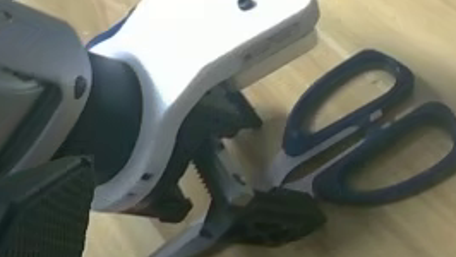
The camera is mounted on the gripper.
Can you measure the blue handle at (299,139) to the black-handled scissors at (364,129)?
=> 3 cm
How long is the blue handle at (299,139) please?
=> 8 cm
